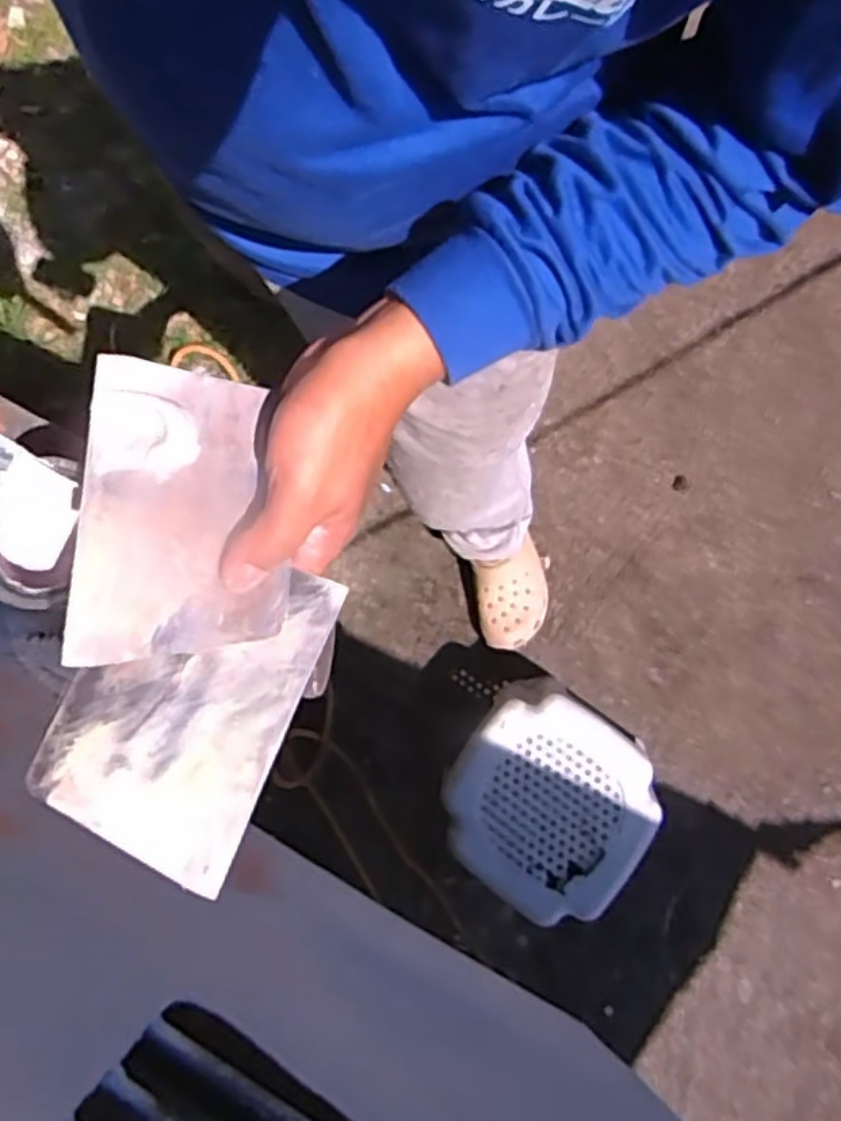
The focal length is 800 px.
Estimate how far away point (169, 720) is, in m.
0.360
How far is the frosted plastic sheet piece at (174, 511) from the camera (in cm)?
37.5
